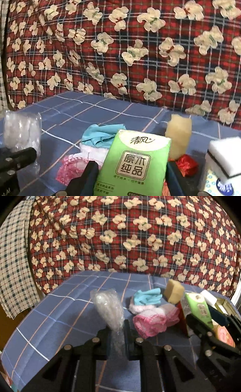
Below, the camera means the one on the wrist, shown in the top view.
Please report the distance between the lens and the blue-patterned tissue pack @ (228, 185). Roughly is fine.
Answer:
12 centimeters
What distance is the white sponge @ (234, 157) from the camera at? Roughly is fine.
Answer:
13 centimeters
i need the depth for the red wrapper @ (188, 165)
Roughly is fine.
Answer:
20 centimeters
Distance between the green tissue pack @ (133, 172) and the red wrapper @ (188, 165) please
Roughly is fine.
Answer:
14 centimeters
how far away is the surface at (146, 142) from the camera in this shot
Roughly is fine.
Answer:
12 centimeters
